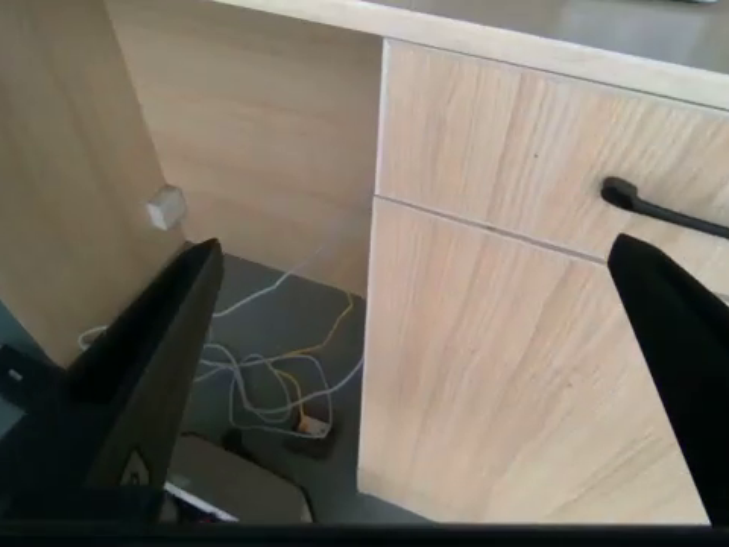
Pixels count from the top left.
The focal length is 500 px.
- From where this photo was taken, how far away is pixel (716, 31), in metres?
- Pixel (716, 31) sits about 0.282m away.
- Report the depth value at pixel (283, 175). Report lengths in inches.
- That's 46.3in.
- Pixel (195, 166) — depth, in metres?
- Approximately 1.271m.
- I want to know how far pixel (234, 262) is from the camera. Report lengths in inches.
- It's 57.9in away.
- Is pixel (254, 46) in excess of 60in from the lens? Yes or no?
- no
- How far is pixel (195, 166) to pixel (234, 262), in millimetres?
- It's about 314mm.
